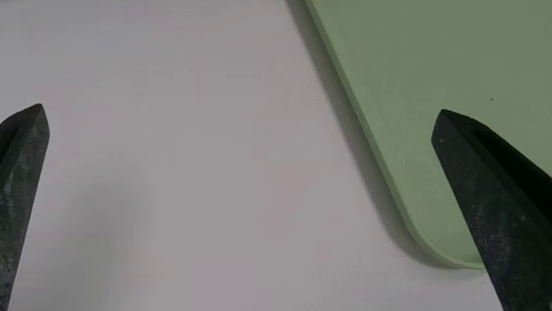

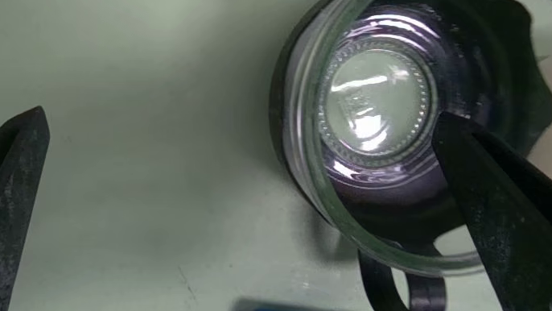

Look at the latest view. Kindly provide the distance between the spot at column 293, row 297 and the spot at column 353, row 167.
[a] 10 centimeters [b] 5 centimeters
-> b
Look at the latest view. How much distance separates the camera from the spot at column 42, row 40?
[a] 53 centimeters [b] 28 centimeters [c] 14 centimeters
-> c
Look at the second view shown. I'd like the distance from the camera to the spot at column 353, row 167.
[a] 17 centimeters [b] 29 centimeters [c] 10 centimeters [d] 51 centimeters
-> a
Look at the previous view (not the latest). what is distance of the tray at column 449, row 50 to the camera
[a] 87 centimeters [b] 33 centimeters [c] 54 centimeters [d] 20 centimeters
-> b
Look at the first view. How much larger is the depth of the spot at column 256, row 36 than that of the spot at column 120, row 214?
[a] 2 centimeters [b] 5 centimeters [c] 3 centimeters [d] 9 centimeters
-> b
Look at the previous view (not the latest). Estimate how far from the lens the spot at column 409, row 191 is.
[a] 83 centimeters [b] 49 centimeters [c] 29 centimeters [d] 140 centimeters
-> c
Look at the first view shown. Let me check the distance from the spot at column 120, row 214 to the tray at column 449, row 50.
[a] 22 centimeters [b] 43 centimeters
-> a
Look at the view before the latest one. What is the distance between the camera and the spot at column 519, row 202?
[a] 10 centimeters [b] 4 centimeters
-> a
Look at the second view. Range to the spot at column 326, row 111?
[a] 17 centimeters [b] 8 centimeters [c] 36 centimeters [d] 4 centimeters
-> a
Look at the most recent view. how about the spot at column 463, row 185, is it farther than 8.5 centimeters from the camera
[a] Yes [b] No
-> a
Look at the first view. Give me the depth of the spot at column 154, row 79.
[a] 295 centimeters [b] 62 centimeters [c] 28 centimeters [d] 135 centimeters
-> c
